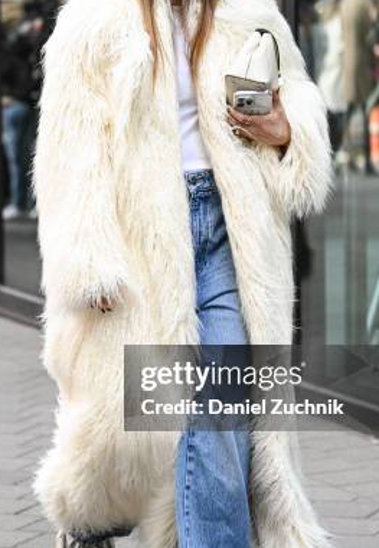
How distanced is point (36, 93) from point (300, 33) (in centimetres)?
358

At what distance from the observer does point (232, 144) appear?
6.33 metres

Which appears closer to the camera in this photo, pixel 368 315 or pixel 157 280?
pixel 157 280

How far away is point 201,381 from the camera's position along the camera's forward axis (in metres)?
6.31

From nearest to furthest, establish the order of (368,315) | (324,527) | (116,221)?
(116,221)
(324,527)
(368,315)

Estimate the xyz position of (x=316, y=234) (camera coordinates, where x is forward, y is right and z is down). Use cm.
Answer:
(1066, 51, -16)

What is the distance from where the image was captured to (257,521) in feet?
21.2

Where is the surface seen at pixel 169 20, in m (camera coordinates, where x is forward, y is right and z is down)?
(6.39, -0.05, -0.61)

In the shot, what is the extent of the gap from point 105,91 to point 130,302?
1.67 feet

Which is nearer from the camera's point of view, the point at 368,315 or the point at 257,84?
the point at 257,84

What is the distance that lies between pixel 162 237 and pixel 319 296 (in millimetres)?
4423

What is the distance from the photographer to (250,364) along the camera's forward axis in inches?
252

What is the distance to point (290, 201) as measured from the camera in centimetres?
645

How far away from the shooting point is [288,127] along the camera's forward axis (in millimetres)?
6454

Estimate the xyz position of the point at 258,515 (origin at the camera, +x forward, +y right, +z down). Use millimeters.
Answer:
(6450, 169, 591)

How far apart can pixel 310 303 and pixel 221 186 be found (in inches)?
174

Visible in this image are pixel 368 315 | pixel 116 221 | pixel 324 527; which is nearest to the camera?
pixel 116 221

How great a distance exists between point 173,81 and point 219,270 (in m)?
0.47

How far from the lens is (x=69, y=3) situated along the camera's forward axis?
6433 millimetres

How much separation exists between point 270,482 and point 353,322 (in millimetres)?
4097

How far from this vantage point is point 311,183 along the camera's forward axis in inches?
253

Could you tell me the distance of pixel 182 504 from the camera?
628 centimetres

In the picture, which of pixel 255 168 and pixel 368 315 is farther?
pixel 368 315
